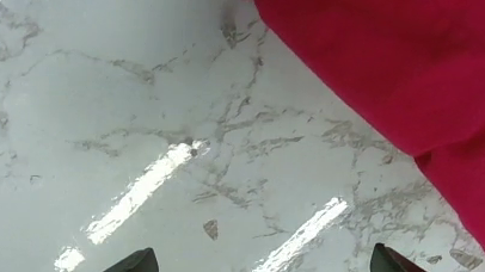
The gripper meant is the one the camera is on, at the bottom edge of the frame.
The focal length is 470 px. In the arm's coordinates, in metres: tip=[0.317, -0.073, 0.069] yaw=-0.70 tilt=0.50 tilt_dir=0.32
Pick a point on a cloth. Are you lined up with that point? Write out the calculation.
Cloth: at (478, 34)
Where the gripper would land: (222, 183)
Offset right in the picture: about 0.112 m
Offset up in the picture: about 0.059 m
Picture right, in the arm's axes = (cos(yaw), sin(yaw)) = (cos(-0.70), sin(-0.70)) = (0.765, -0.644)
Picture up, in the arm's axes = (-sin(yaw), cos(yaw)) = (0.644, 0.765)
Move = offset right * picture right + offset up * picture up = 0.112 * (0.765, -0.644) + 0.059 * (0.644, 0.765) = (0.124, -0.027) m
Target = tip + move = (0.317, -0.073) + (0.124, -0.027) = (0.441, -0.100) m
Distance to move = sqrt(0.124^2 + (-0.027)^2) = 0.127 m
Lined up (within 0.02 m)? 0.127 >= 0.02, so no
